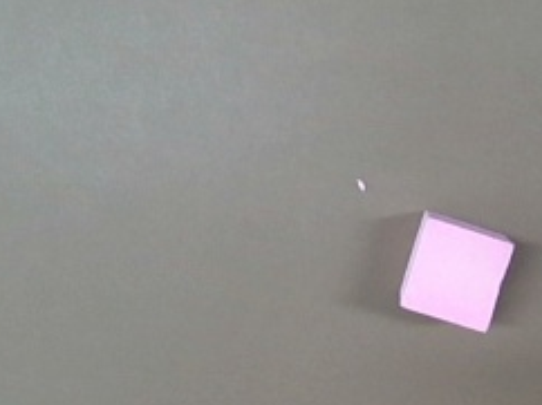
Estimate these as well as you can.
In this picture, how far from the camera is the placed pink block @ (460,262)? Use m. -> 0.569 meters.
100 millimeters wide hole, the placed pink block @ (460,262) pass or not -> Yep.
